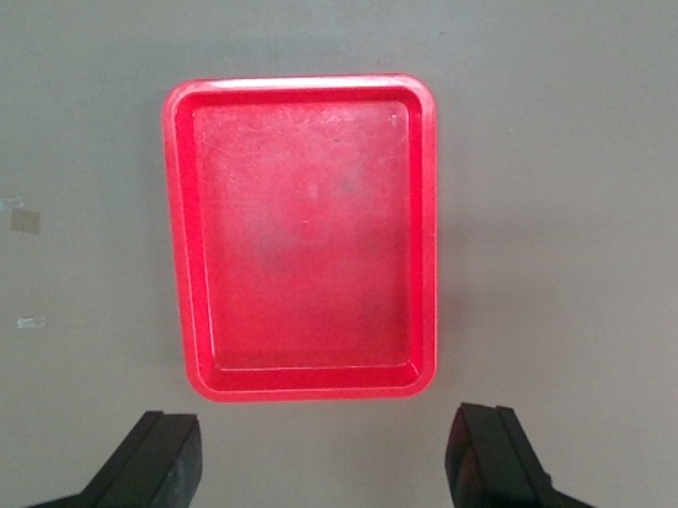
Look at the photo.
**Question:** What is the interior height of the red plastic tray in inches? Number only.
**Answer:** 1.1

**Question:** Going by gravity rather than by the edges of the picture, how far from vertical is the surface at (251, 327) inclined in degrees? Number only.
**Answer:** 90

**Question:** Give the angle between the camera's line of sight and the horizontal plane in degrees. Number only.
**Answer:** 77

